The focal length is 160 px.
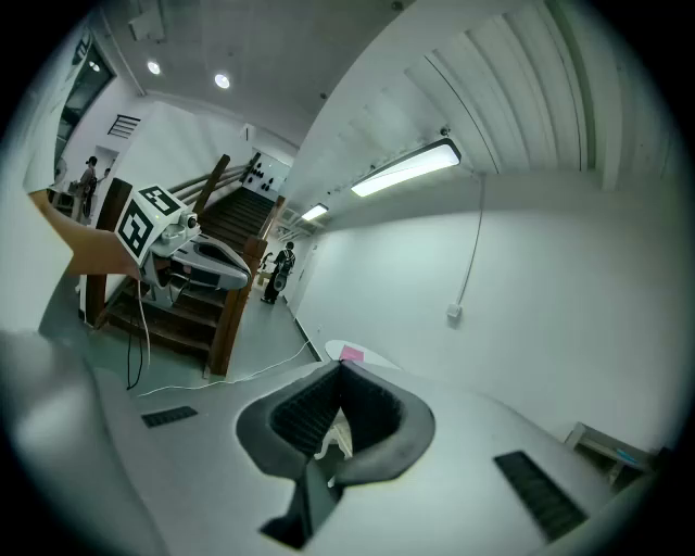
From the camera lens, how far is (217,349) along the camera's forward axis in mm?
1087

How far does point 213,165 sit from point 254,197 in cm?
177.6

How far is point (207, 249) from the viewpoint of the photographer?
8.19 inches

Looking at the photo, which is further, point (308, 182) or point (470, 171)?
point (308, 182)

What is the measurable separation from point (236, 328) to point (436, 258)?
1.744m

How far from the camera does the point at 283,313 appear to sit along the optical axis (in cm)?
361.1

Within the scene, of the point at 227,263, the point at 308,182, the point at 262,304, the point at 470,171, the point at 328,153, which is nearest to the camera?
the point at 227,263

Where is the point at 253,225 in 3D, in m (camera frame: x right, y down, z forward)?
(-1.991, -1.108, 3.107)

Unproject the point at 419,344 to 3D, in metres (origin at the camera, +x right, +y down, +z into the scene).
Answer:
(0.547, 0.512, 1.144)

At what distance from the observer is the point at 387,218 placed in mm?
2042

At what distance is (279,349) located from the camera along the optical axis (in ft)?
6.757

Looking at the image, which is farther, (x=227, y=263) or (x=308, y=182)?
(x=308, y=182)

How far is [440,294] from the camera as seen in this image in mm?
1156

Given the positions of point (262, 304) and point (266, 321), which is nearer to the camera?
point (266, 321)

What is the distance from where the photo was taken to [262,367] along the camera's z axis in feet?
4.991

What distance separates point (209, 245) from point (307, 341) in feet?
8.608

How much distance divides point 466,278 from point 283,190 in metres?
2.952

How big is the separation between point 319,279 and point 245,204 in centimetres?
261.7

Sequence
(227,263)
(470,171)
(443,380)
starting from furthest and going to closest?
(470,171), (443,380), (227,263)

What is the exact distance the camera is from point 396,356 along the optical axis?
1257 millimetres

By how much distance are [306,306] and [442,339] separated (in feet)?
8.426

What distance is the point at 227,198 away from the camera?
3.062 meters

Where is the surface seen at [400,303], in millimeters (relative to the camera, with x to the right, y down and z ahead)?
(473, 234, 1437)
